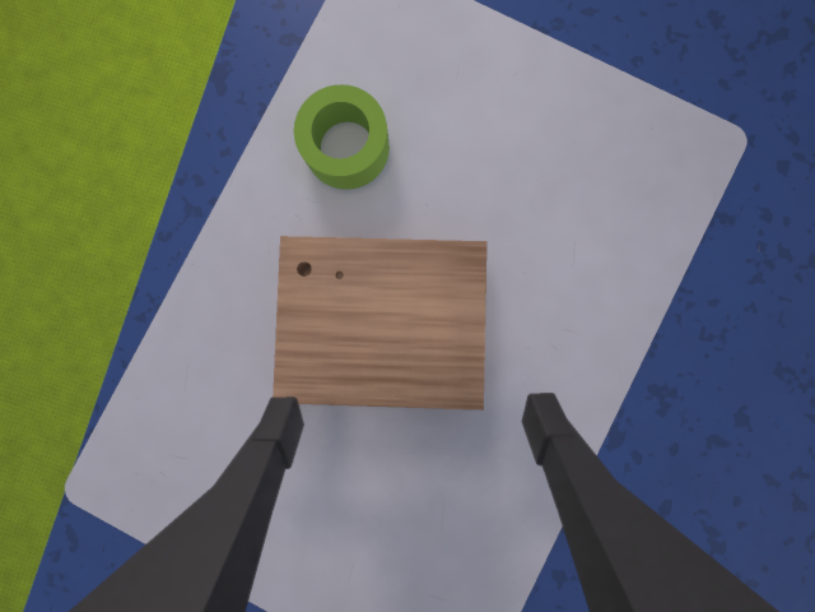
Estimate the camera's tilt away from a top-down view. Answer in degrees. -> Roughly 3 deg.
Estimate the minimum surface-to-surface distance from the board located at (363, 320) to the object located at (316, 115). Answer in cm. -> Roughly 3 centimetres.
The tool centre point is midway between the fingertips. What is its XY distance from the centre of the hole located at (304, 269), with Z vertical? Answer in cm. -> Roughly 9 centimetres.
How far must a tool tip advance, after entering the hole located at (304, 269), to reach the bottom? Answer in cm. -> Roughly 1 centimetre.
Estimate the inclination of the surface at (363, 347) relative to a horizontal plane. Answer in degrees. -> Roughly 0 deg.
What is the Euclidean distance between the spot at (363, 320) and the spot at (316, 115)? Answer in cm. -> Roughly 12 centimetres.
